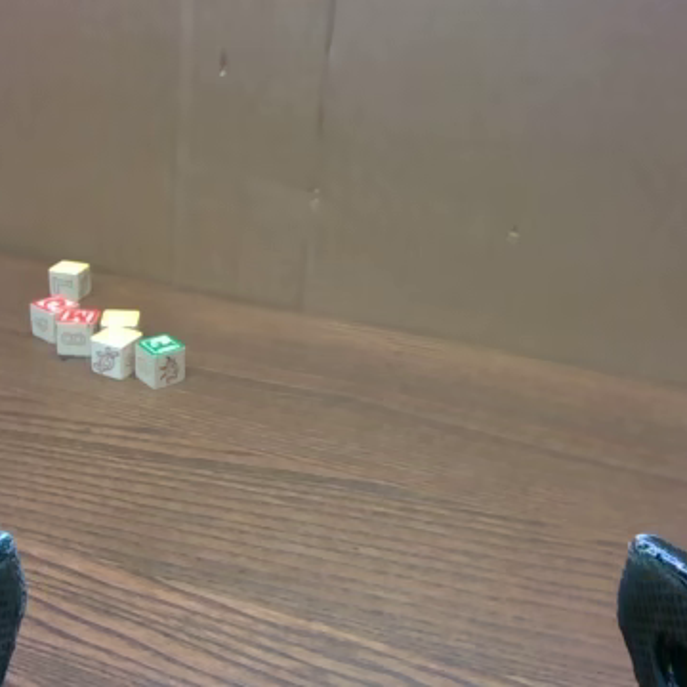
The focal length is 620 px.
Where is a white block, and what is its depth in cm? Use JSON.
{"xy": [159, 350], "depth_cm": 47.7}
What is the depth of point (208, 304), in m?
0.647
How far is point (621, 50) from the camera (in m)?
0.492
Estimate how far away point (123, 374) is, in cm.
49.2
